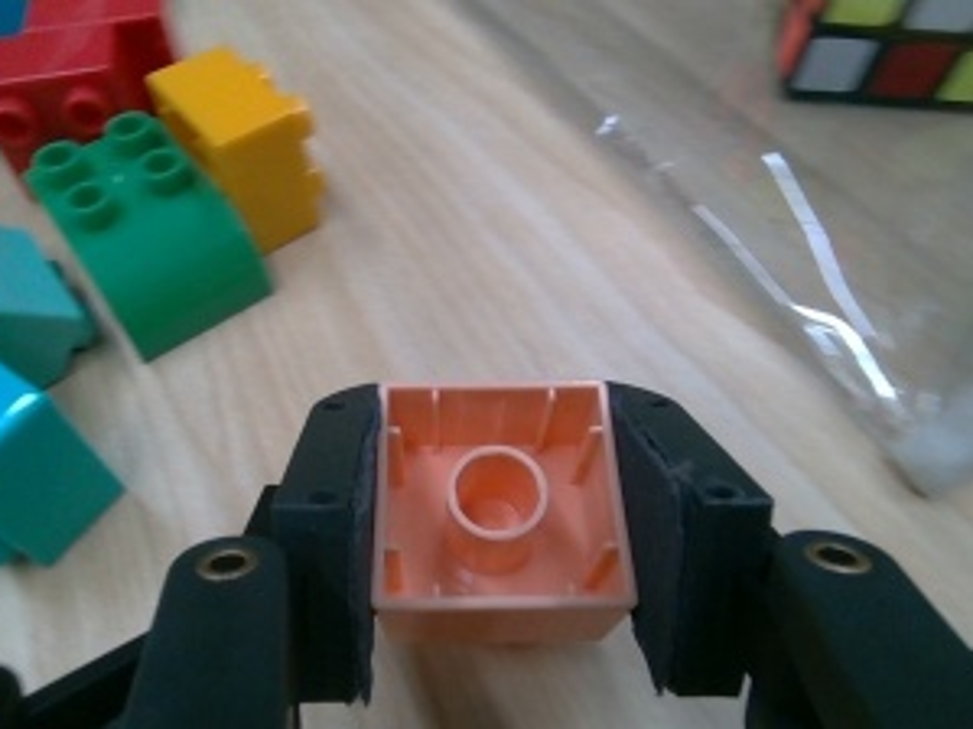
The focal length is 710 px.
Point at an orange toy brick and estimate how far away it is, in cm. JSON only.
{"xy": [239, 122], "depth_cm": 14.0}
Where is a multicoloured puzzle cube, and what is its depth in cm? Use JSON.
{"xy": [906, 53], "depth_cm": 17.4}
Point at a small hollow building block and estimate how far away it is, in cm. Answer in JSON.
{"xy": [8, 480], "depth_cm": 10.6}
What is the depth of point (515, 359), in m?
0.14
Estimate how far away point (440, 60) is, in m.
0.20
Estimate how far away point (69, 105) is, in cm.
15.3
